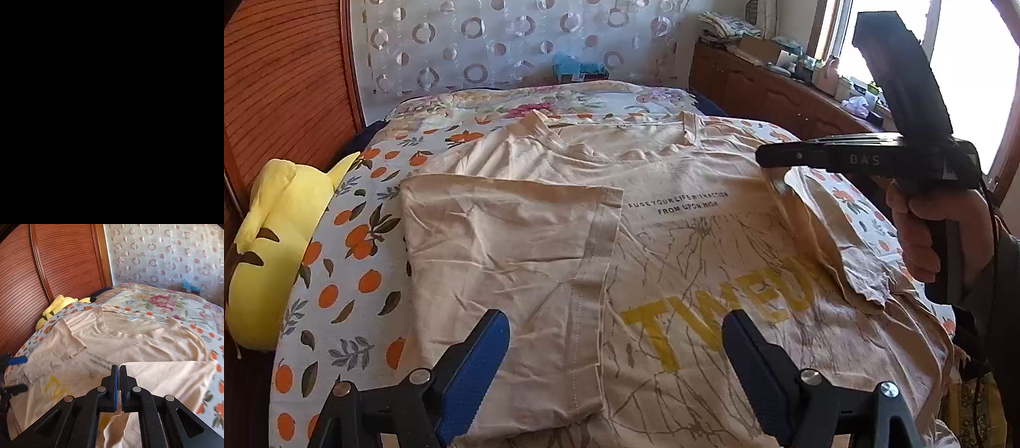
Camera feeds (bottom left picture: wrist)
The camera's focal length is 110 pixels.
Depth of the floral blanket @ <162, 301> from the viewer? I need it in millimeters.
866
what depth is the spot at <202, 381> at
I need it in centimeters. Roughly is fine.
12
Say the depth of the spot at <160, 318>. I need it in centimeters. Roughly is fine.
28
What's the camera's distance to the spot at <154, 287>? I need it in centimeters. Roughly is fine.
113
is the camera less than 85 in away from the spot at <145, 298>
yes
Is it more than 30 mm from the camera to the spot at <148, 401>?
yes
